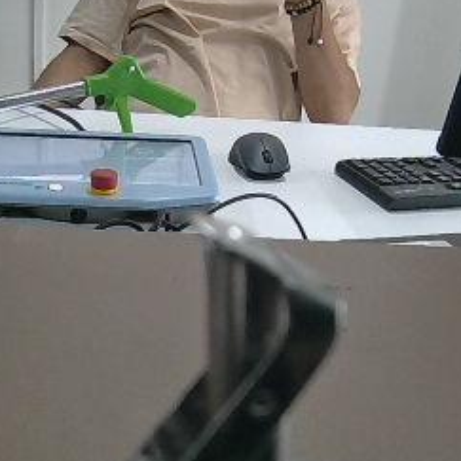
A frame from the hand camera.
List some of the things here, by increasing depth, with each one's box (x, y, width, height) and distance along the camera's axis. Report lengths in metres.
- green reacher grabber: [85, 55, 110, 78], 1.086 m
- black computer mouse: [228, 133, 62, 47], 1.090 m

